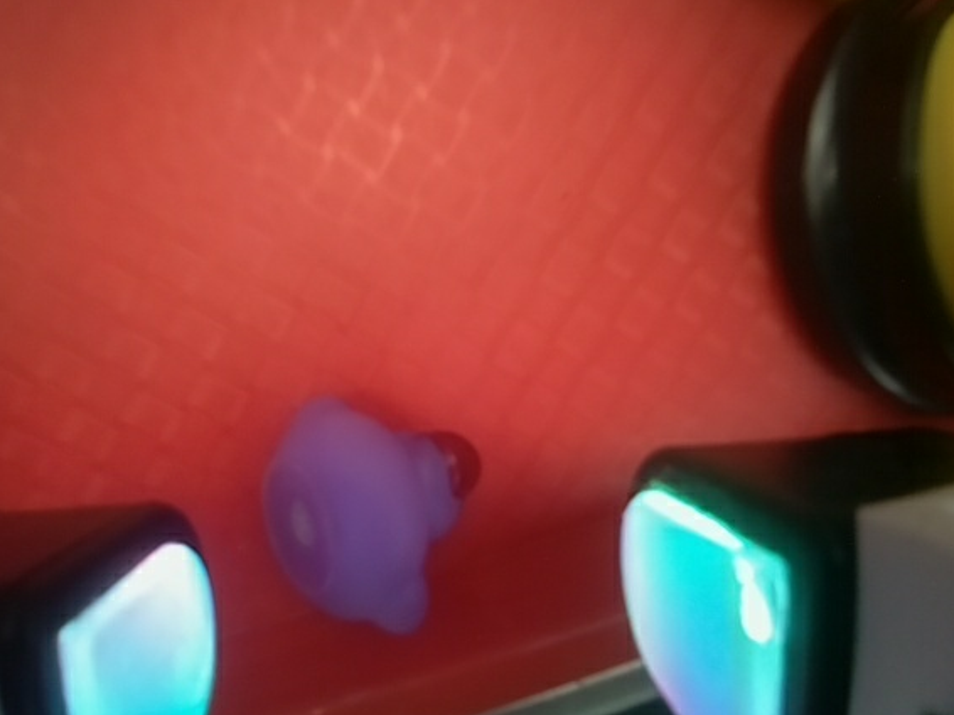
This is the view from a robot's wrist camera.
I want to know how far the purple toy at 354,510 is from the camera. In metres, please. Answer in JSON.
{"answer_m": 0.07}
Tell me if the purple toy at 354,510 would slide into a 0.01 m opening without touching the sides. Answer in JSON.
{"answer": false}
